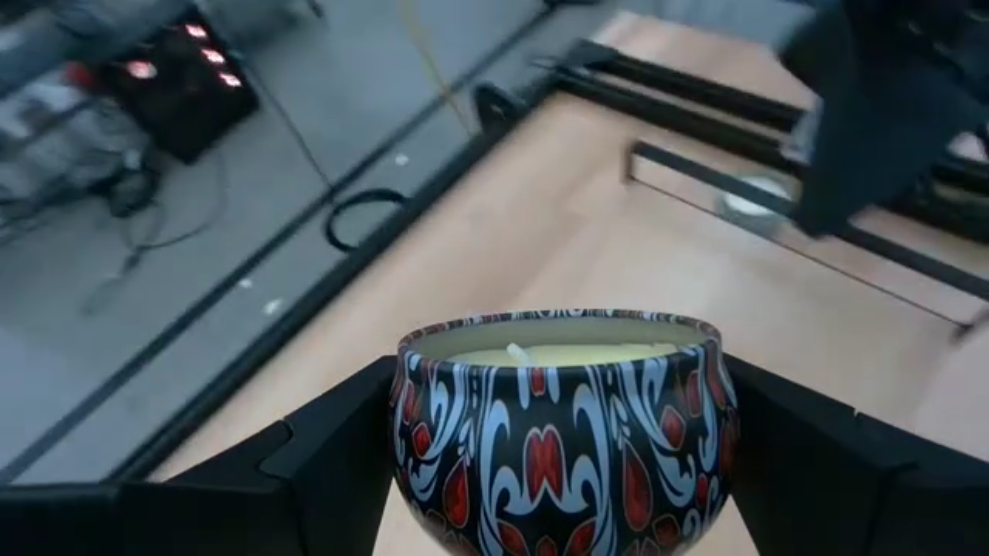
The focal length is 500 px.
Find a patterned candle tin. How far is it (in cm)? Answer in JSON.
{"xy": [564, 417], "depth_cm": 6.4}
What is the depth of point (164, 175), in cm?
207.3
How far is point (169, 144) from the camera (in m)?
2.03
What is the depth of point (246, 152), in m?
2.06
